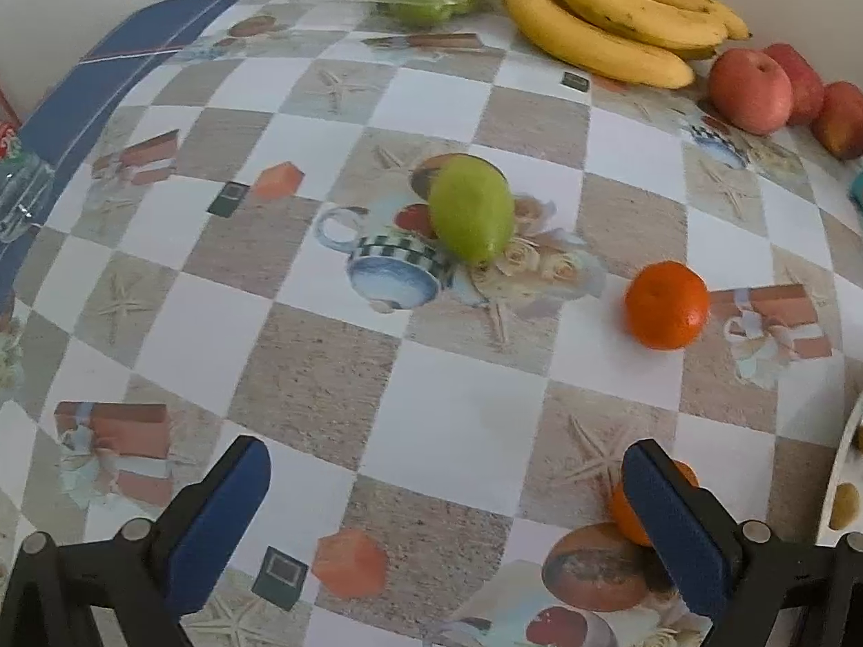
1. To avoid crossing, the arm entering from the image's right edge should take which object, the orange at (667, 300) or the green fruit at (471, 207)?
the orange
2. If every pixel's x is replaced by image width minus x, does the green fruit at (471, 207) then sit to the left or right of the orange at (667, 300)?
right
